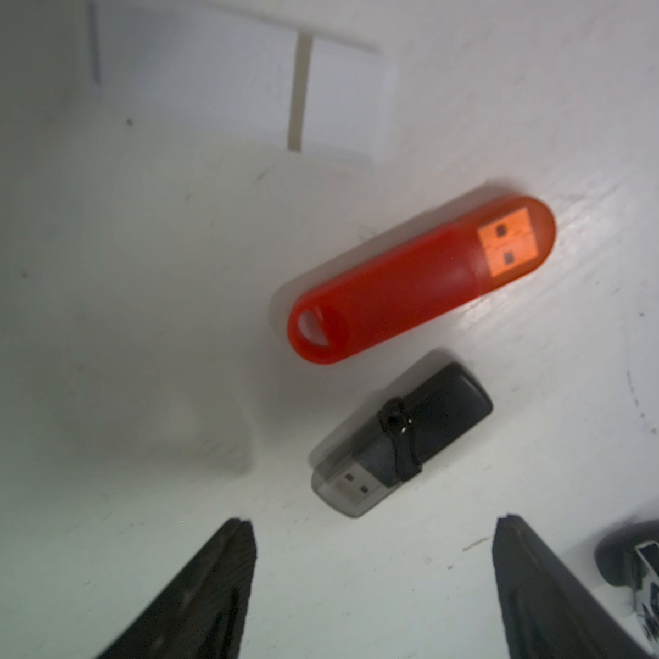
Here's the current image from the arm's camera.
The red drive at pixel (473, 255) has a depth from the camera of 8 cm.
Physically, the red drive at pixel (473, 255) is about 6 cm in length.
